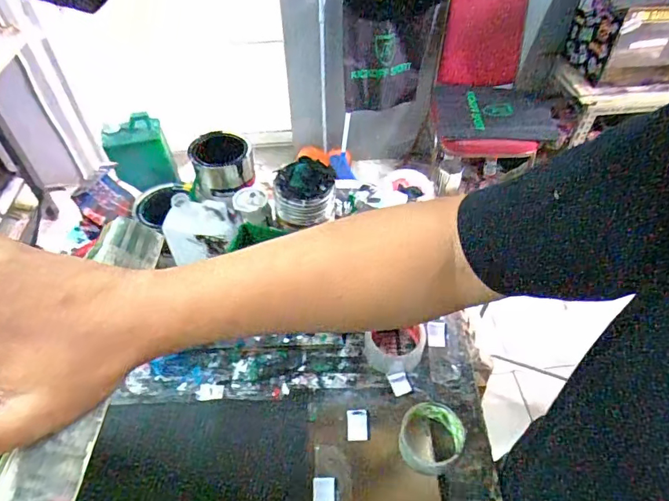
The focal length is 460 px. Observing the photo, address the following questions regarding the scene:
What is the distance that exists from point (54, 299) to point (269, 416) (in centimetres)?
46.5

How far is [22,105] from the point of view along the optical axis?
6.179 ft

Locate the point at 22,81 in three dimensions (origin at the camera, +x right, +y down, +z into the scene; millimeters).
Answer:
(-1226, -667, 1844)

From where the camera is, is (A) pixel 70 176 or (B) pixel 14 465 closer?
(B) pixel 14 465

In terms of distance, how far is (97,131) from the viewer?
6.964 feet

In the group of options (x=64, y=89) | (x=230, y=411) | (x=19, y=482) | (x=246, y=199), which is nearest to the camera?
(x=19, y=482)

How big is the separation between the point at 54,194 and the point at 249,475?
199.4 centimetres

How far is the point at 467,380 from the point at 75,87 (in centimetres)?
201.1

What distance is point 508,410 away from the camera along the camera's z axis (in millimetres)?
1529

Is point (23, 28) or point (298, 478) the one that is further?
point (23, 28)

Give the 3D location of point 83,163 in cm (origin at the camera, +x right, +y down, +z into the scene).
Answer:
(-117.8, -41.0, 218.9)

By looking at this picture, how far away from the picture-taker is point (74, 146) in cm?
212.0

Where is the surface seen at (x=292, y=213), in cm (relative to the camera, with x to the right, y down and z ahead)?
(-7.0, -6.3, 77.5)

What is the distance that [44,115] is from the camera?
6.443 ft

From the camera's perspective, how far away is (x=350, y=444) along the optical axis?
2.079 feet

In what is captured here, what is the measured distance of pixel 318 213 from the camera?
78.3 cm

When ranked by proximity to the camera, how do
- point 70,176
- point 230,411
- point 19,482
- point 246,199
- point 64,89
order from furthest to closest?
point 70,176, point 64,89, point 246,199, point 230,411, point 19,482

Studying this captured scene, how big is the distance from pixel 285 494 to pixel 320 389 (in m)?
0.149

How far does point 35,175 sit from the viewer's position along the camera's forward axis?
2.058 meters

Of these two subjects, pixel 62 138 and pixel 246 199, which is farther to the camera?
pixel 62 138

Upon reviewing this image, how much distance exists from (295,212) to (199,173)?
0.184 m

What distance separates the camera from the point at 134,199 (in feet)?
2.452

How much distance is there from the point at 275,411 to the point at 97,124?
189.8 cm
